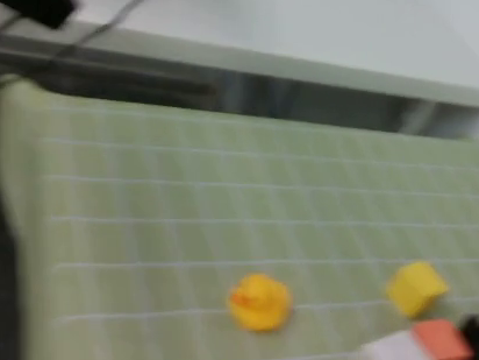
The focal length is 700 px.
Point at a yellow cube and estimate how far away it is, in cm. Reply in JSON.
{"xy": [419, 289], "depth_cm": 62.9}
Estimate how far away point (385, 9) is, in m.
1.075
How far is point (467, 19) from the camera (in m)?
1.113
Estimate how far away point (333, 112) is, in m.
1.064
